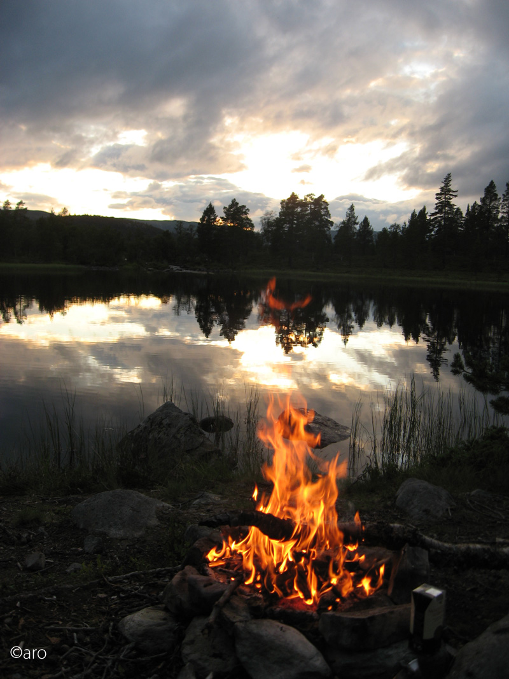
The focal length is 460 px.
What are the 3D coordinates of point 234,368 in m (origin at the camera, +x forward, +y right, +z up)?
(16.92, -0.74, -1.08)

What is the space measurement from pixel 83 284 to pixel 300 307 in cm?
3636

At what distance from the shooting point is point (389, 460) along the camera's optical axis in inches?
356

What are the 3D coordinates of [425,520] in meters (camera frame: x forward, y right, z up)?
(5.48, 2.06, -2.17)

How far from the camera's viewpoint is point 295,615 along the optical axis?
3539 mm

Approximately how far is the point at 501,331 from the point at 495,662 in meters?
27.8

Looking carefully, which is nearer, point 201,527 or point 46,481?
point 201,527

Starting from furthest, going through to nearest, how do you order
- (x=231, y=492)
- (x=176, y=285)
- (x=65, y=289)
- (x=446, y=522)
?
(x=176, y=285) > (x=65, y=289) > (x=231, y=492) > (x=446, y=522)

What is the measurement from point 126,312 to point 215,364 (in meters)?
19.2

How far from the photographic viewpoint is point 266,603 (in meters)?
3.66

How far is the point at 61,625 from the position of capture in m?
3.72

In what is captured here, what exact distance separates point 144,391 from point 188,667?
34.9ft

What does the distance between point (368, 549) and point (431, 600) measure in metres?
1.27

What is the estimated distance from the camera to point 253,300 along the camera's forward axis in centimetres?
4631

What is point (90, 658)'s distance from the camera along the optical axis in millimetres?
3381

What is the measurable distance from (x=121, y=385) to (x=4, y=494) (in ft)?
24.2

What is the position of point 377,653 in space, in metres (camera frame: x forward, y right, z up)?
(3.29, 0.89, -2.27)

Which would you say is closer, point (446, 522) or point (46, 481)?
point (446, 522)

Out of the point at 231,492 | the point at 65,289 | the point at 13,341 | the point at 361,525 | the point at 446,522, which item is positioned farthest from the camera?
the point at 65,289

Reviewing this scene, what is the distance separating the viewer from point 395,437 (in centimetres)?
1022

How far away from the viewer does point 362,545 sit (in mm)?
4410

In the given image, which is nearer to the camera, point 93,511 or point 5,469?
point 93,511

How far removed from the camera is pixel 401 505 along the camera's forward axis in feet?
19.4
